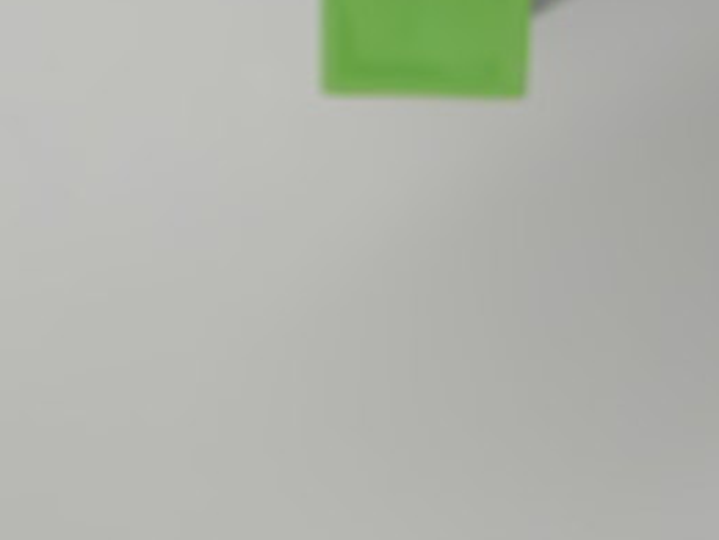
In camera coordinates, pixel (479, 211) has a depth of 19 inches.
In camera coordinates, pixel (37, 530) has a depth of 21 inches.
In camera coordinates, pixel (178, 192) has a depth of 19 inches.
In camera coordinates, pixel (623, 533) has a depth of 21 inches.
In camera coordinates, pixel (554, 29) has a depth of 18 inches.
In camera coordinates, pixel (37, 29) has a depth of 18 inches.
